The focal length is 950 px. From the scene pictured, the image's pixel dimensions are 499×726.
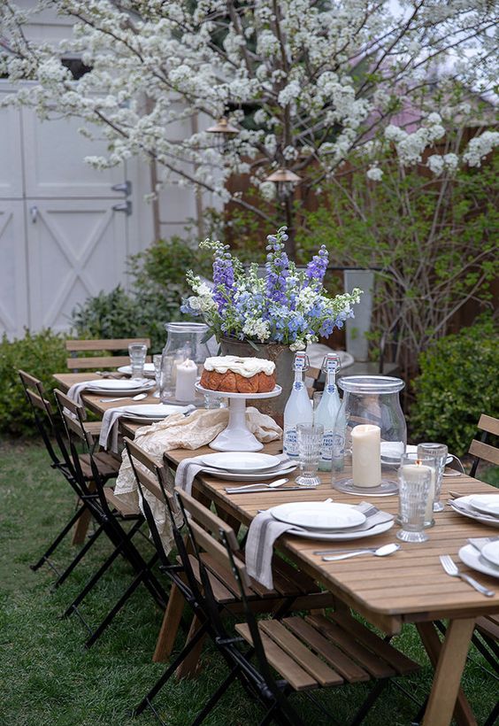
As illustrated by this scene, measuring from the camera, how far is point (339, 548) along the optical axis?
2.48 meters

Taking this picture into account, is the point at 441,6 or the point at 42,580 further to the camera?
the point at 441,6

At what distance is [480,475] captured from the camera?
6266mm

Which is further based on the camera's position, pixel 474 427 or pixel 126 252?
pixel 126 252

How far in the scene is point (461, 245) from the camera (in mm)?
7605

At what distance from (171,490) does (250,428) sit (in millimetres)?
394

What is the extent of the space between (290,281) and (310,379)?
99 cm

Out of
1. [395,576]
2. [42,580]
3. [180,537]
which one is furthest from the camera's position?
[42,580]

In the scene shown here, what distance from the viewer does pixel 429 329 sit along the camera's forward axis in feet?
24.6

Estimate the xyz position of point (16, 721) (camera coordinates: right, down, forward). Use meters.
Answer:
(-0.80, 1.23, 3.26)

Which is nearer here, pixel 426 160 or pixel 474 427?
pixel 474 427

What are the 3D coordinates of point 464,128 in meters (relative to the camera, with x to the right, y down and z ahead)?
(1.70, -1.86, 7.53)

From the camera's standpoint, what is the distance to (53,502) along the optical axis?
5828 millimetres

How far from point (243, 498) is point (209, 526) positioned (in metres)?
0.37

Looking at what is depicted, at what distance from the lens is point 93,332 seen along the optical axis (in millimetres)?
7773

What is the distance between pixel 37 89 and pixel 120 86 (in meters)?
0.67

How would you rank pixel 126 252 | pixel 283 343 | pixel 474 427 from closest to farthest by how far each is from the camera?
pixel 283 343, pixel 474 427, pixel 126 252

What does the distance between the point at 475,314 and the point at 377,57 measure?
2284 mm

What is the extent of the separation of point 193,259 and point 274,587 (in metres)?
5.66

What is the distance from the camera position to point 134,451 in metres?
3.31

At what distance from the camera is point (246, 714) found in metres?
3.30

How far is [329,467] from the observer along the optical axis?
3277 mm

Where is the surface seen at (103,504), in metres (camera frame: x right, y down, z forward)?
(-0.60, 0.58, 3.93)
